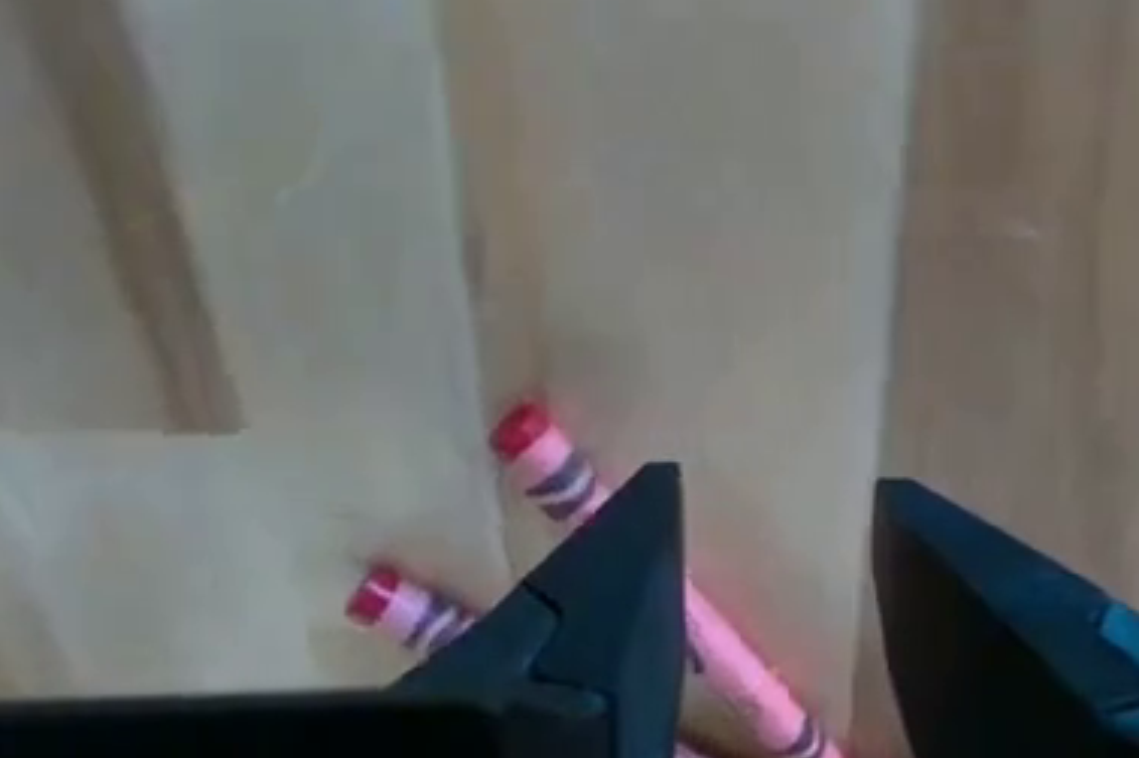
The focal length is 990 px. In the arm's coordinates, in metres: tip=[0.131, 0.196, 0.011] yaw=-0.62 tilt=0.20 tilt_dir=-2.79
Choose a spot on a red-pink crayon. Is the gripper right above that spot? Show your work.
Red-pink crayon: at (548, 466)
Spot straight below the gripper: (807, 405)
Offset right in the image ≈ -0.034 m
Offset up in the image ≈ -0.009 m
Image right, in the arm's axes = (cos(yaw), sin(yaw)) = (cos(-0.62), sin(-0.62)) = (0.814, -0.581)
Image up, in the arm's axes = (-sin(yaw), cos(yaw)) = (0.581, 0.814)
Move = offset right · image right + offset up · image up = -0.034 · (0.814, -0.581) + (-0.009) · (0.581, 0.814) = (-0.033, 0.012) m
Target = tip + move = (0.131, 0.196) + (-0.033, 0.012) = (0.098, 0.208) m
Distance to move = √((-0.033)² + 0.012²) = 0.035 m
Lined up (within 0.02 m)? 0.035 ≥ 0.02, so no
